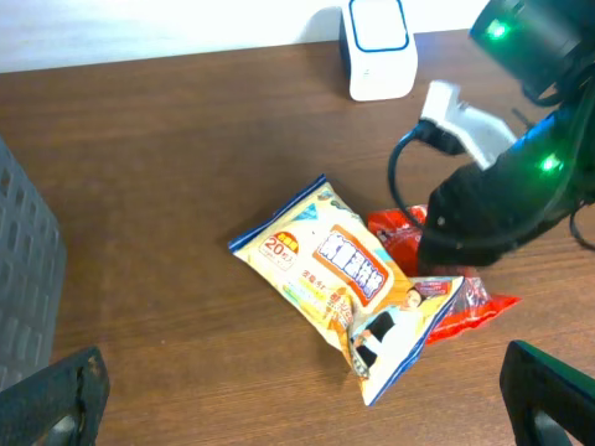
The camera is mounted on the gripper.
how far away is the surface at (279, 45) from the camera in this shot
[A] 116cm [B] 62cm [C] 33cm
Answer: B
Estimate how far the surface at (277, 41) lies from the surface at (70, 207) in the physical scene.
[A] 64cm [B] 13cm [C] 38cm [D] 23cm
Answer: C
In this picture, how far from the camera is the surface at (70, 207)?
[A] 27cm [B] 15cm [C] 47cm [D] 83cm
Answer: C
